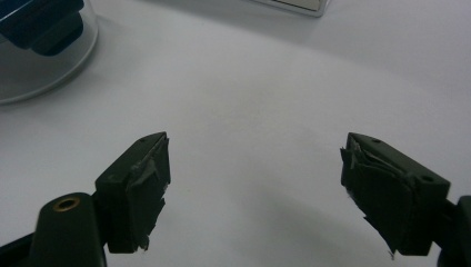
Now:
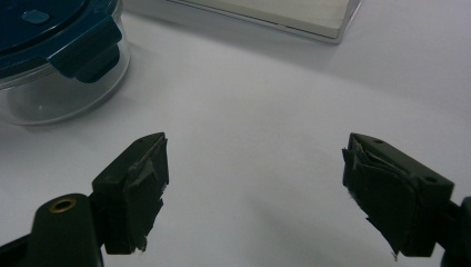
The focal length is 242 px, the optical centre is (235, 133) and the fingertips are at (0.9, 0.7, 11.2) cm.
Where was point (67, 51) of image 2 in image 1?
[17, 17]
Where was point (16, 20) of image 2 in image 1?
out of view
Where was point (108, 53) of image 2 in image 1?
[68, 22]
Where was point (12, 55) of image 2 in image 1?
out of view
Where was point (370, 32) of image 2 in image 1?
[353, 5]
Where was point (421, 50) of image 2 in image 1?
[405, 23]
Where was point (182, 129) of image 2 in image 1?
[159, 110]
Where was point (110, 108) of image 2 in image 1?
[78, 86]
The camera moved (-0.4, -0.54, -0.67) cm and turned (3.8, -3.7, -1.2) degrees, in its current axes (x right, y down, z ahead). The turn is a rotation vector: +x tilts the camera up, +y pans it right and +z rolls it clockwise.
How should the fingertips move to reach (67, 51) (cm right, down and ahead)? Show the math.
Same point in image 1: (17, 17)
Lens distortion: small
Without the rotation = (17, 17) rotated by (-3.8, 3.7, 1.2) degrees = (51, 38)
Parallax in x = 51 - 67 = -16 px
Pixels from centre = 51 - 235 = -184 px
Depth = (focal length * move right - pixels from centre * move ahead) / parallax = (242 * (-0.4) - (-184) * (-0.67)) / (-16) = (-96.8 - 123.28) / (-16) = -220.08 / (-16) = 13.8 cm
Right of the camera = (x - centre x) * depth / focal length = (67 - 235) * 13.8 / 242 = -9.6 cm
Down from the camera = (y - centre y) * depth / focal length = (51 - 133) * 13.8 / 242 = -4.7 cm
From the fingertips = (right, down, depth) - fingertips = (-9.6, -4.7, 13.8) - (0.9, 0.7, 11.2) = (-10.5, -5.4, 2.6) cm
Would the fingertips close on that exact spot? no
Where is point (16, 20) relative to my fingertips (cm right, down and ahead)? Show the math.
Same point in image 1: out of view, so can't triangulate
Depth by eye: about 16.0 cm
Right of the camera = (x - centre x) * depth / focal length = (16 - 235) * 16.0 / 242 = -14.5 cm
Down from the camera = (y - centre y) * depth / focal length = (20 - 133) * 16.0 / 242 = -7.5 cm
From the fingertips = (right, down, depth) - fingertips = (-14.5, -7.5, 16.0) - (0.9, 0.7, 11.2) = (-15.4, -8.2, 4.8) cm
Would the fingertips close on that exact spot? no
